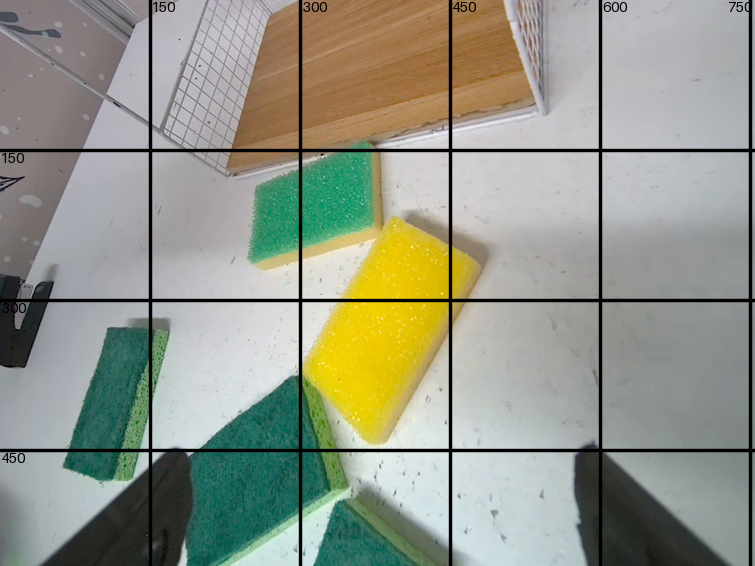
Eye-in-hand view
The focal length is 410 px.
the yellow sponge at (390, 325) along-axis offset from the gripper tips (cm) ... 14
